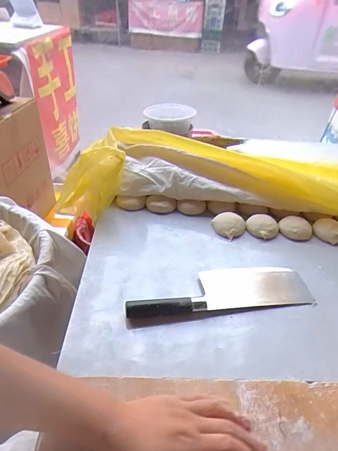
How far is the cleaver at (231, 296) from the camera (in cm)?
51.1
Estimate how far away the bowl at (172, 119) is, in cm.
91.9
